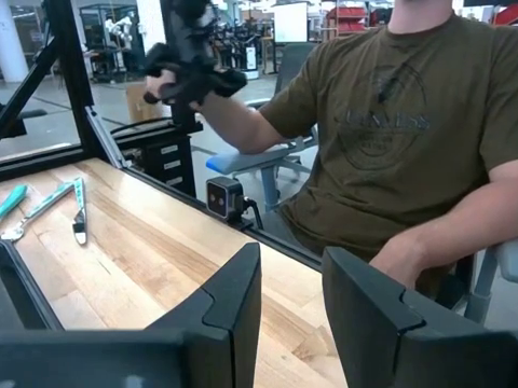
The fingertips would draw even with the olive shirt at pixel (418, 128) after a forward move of 15.6 in.
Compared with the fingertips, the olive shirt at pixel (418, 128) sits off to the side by 8.3 in to the right.
